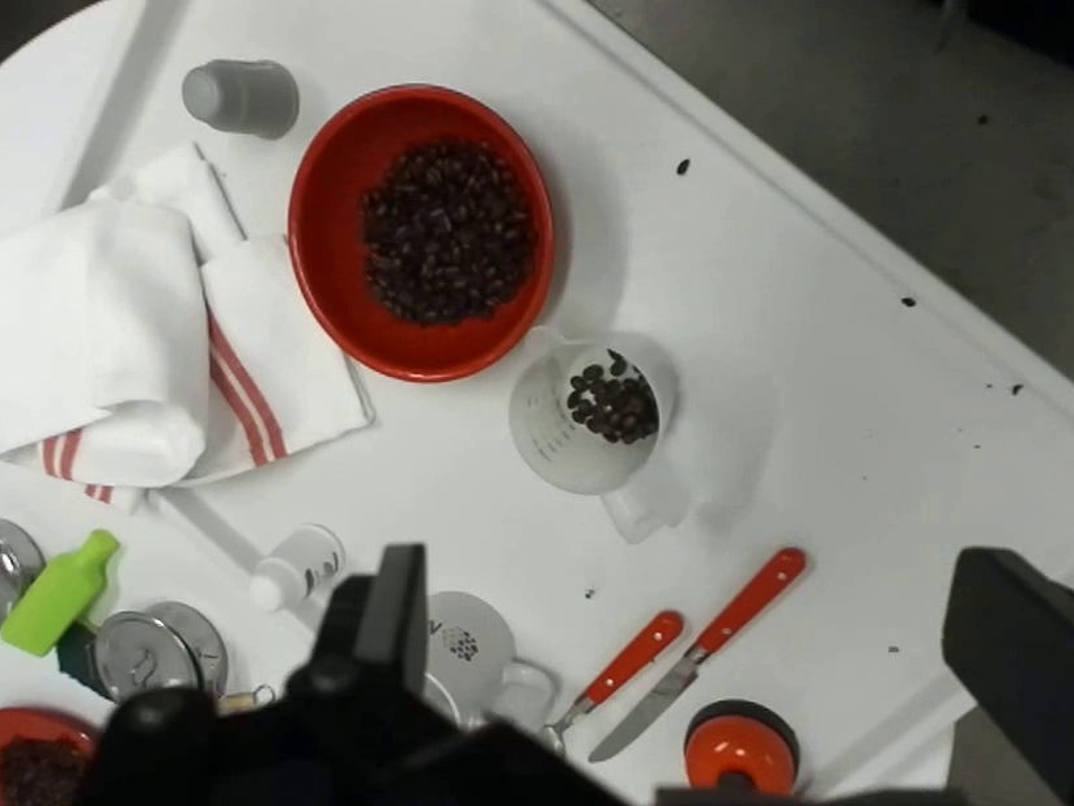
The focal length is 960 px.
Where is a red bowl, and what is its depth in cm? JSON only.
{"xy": [336, 249], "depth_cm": 59.1}
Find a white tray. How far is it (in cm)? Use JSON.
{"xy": [866, 486], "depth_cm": 54.6}
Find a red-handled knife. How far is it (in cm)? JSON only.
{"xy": [744, 607], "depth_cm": 58.1}
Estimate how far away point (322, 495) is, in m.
0.68
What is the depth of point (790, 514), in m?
0.57
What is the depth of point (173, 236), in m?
0.63
